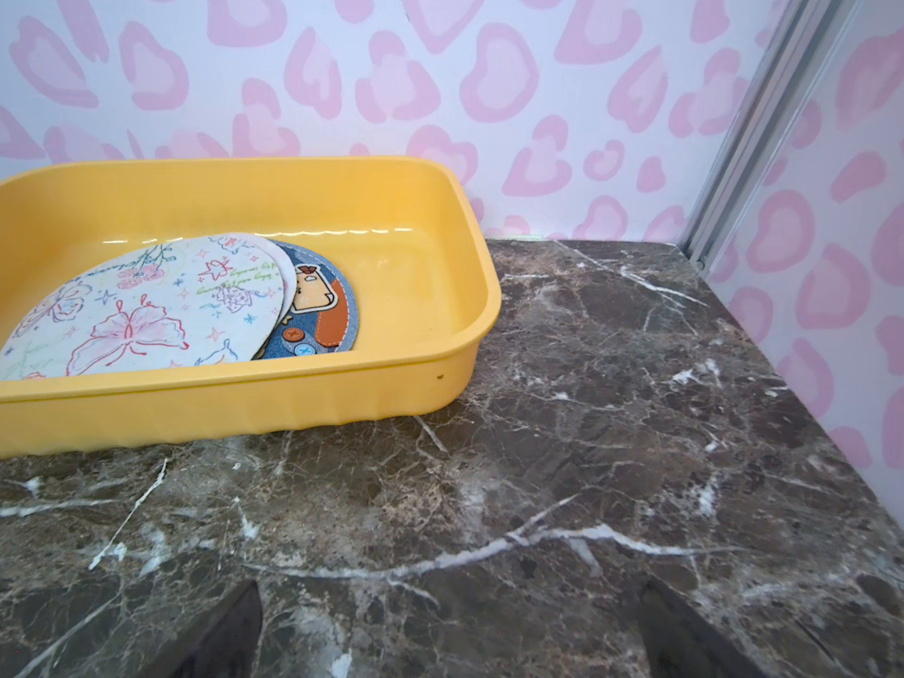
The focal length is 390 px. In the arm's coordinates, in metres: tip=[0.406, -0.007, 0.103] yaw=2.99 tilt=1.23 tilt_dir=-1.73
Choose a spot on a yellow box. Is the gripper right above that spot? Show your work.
Yellow box: at (197, 394)
Going straight down, the gripper lands at: (453, 646)
Gap right in the picture ≈ -0.122 m
Gap up in the picture ≈ 0.082 m
Picture right, in the arm's axes = (cos(yaw), sin(yaw)) = (cos(2.99), sin(2.99)) = (-0.989, 0.151)
Picture up, in the arm's axes = (-sin(yaw), cos(yaw)) = (-0.151, -0.989)
Move = gap right · picture right + gap up · picture up = -0.122 · (-0.989, 0.151) + 0.082 · (-0.151, -0.989) = (0.108, -0.100) m
Target = tip + move = (0.406, -0.007) + (0.108, -0.100) = (0.514, -0.107) m
Length of the move = √(0.108² + (-0.100)²) = 0.147 m
Lined up (within 0.02 m)? 0.147 ≥ 0.02, so no
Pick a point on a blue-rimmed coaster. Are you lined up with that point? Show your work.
Blue-rimmed coaster: at (320, 316)
Going straight down, the gripper lands at: (453, 646)
Gap right in the picture ≈ -0.097 m
Gap up in the picture ≈ 0.183 m
Picture right, in the arm's axes = (cos(yaw), sin(yaw)) = (cos(2.99), sin(2.99)) = (-0.989, 0.151)
Picture up, in the arm's axes = (-sin(yaw), cos(yaw)) = (-0.151, -0.989)
Move = gap right · picture right + gap up · picture up = -0.097 · (-0.989, 0.151) + 0.183 · (-0.151, -0.989) = (0.068, -0.196) m
Target = tip + move = (0.406, -0.007) + (0.068, -0.196) = (0.474, -0.203) m
Length of the move = √(0.068² + (-0.196)²) = 0.207 m
Lined up (within 0.02 m)? 0.207 ≥ 0.02, so no
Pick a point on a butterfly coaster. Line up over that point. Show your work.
Butterfly coaster: at (149, 310)
Going straight down, the gripper lands at: (453, 646)
Gap right in the picture ≈ -0.210 m
Gap up in the picture ≈ 0.172 m
Picture right, in the arm's axes = (cos(yaw), sin(yaw)) = (cos(2.99), sin(2.99)) = (-0.989, 0.151)
Picture up, in the arm's axes = (-sin(yaw), cos(yaw)) = (-0.151, -0.989)
Move = gap right · picture right + gap up · picture up = -0.210 · (-0.989, 0.151) + 0.172 · (-0.151, -0.989) = (0.182, -0.202) m
Target = tip + move = (0.406, -0.007) + (0.182, -0.202) = (0.588, -0.209) m
Length of the move = √(0.182² + (-0.202)²) = 0.272 m
Lined up to begin with (within 0.02 m)? 0.272 ≥ 0.02, so no
